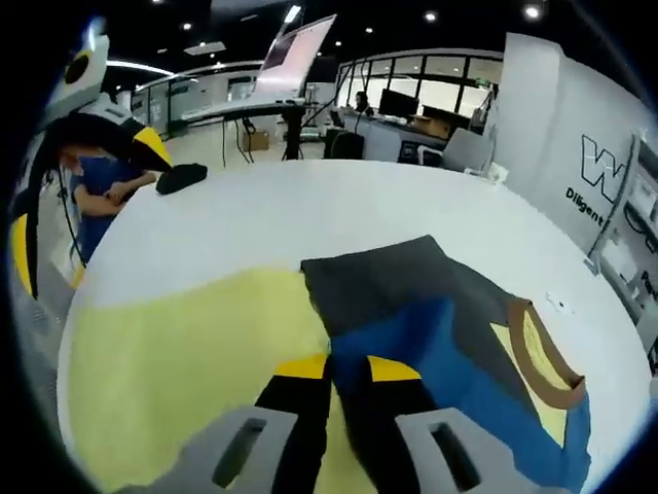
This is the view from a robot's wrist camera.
If I'm looking through this camera, how far away is the surface at (305, 213), in mm? Estimated at 250 millimetres.
I'd like the distance from the camera to the surface at (483, 345). Measure in mm. It's roughly 133 millimetres from the lens.
From the camera's point of view, is the surface at (370, 357) more than 42 millimetres away? Write 1 for yes and 0 for no. 1
Is the separation between the surface at (514, 268) and the camera under 400 millimetres? Write 1 for yes and 0 for no. 1
Range to the surface at (367, 143), in mm? It's 2120 millimetres away.
How far is the surface at (294, 223) from me, looking through this camera, in mm? Looks like 231 millimetres.
Find the distance between the surface at (324, 177) and the camera. Measure in mm. Maybe 351 millimetres.
